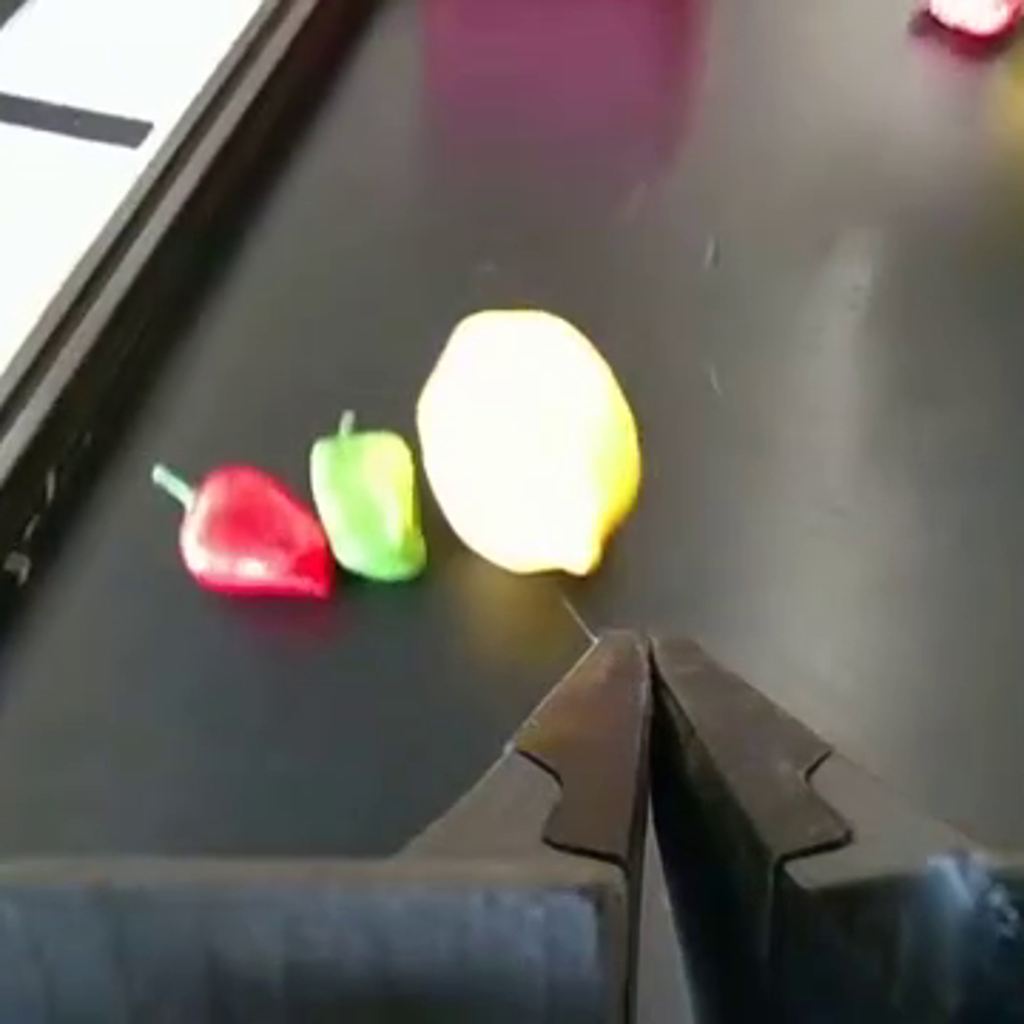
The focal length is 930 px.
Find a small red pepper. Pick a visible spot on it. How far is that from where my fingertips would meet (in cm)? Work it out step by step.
Where the fingertips would meet: at (654, 680), depth ~ 11.0 cm
Small red pepper: at (251, 536), depth ~ 22.1 cm
Forward = object depth - fingertip depth = 22.1 - 11.0 = 11.1 cm
Right of the fingertips ~ -8.6 cm
Down from the fingertips ~ -1.5 cm
Total distance = sqrt(forward**2 + right**2 + down**2) = sqrt(11.1**2 + (-8.6)**2 + (-1.5)**2) = 14.1 cm
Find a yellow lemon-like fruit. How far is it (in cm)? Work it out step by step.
Pixel: (527, 430)
Opposite edges: (527, 311), (527, 573)
Size in the image = 573 - 311 = 262 px
Real size ~ 6.2 cm
Depth = focal length * real size / size in the image = 930 * 6.2 / 262 = 22.0 cm
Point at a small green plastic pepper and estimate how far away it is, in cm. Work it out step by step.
Pixel: (365, 473)
Opposite edges: (317, 505), (413, 491)
Size in the image = sqrt((413 - 317)**2 + (505 - 491)**2) = 97 px
Real size ~ 2.3 cm
Depth = focal length * real size / size in the image = 930 * 2.3 / 97 = 22.1 cm
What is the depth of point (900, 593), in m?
0.232
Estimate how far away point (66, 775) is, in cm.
21.5
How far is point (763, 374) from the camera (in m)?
0.264
